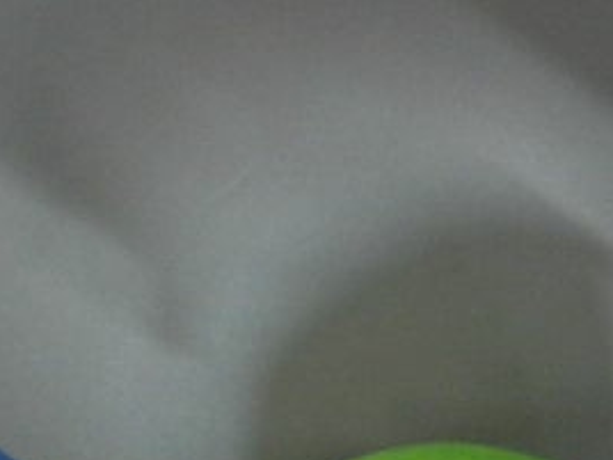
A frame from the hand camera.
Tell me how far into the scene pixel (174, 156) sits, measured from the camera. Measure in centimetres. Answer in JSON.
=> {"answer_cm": 17.8}
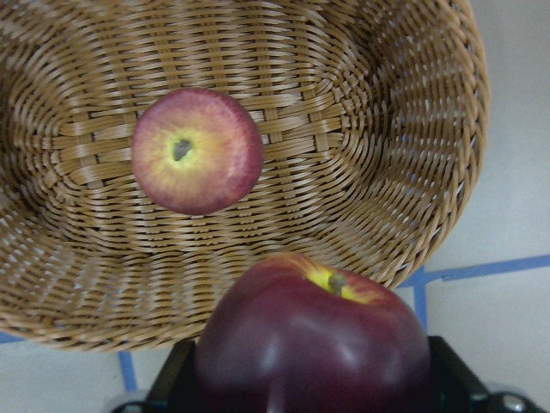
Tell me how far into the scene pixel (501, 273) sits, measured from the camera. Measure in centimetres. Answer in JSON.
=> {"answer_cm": 33.2}
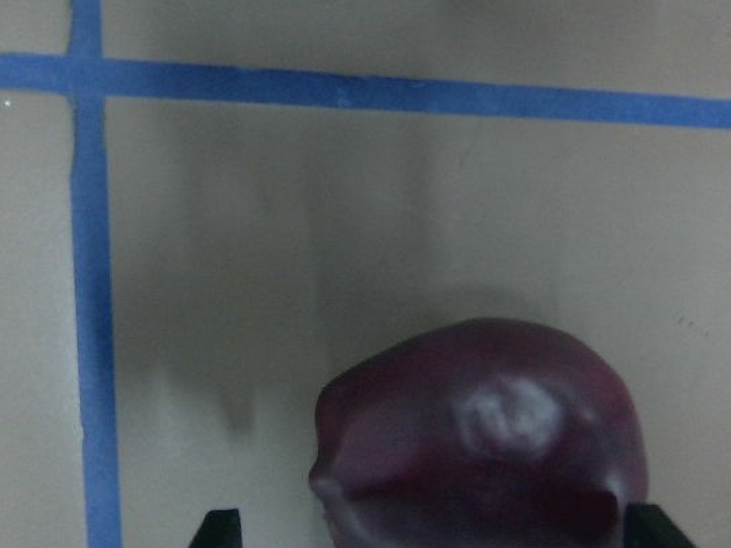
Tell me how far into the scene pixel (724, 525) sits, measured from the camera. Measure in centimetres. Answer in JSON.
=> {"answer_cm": 23.9}
